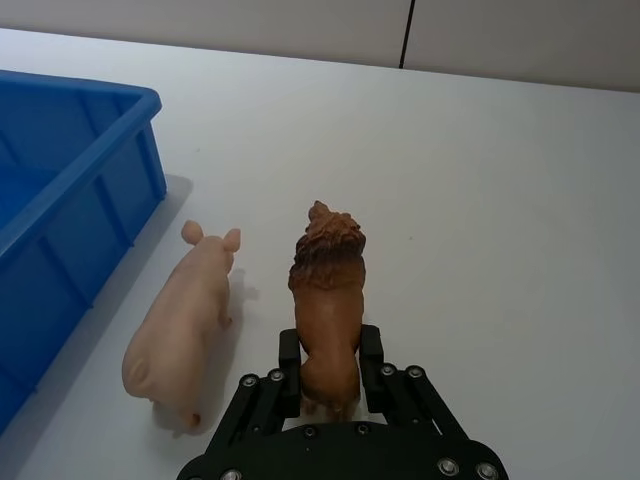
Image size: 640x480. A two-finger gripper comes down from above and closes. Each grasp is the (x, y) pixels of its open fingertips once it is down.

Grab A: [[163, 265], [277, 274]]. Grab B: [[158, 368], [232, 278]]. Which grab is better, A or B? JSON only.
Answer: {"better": "A", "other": "too_narrow"}

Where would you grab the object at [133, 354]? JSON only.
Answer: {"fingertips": [[132, 319], [259, 330]]}

